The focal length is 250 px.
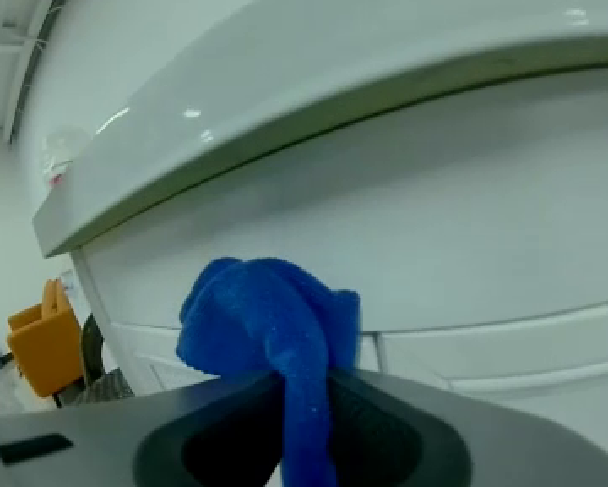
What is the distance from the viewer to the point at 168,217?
152mm

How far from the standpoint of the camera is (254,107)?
0.078m

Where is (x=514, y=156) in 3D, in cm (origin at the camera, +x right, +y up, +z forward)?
(7.4, 3.1, 7.1)

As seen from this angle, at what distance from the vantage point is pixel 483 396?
0.102 m

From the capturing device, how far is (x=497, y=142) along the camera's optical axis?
0.238 ft

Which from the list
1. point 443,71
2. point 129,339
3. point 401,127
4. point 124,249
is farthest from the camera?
point 129,339

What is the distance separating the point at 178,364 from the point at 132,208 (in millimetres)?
145

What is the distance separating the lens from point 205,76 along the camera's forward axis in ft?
0.270

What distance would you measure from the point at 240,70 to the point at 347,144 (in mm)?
48

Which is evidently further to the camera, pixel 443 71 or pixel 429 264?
pixel 429 264

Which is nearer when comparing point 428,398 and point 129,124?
point 428,398

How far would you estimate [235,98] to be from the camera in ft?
0.263

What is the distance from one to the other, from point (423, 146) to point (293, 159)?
5.3 cm

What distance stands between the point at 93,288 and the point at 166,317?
14.5 centimetres

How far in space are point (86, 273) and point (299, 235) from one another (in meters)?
0.284

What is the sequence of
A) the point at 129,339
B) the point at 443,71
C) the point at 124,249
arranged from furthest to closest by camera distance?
the point at 129,339, the point at 124,249, the point at 443,71

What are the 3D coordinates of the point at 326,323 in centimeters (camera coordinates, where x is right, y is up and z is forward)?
(1.0, -3.5, 10.6)

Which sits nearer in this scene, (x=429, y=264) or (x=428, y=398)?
(x=428, y=398)

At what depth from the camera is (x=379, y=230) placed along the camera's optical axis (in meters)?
0.101

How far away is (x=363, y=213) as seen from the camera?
10.1 cm

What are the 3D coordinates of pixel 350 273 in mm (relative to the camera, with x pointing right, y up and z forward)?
(21, -13, 112)

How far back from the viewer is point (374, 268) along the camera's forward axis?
106mm
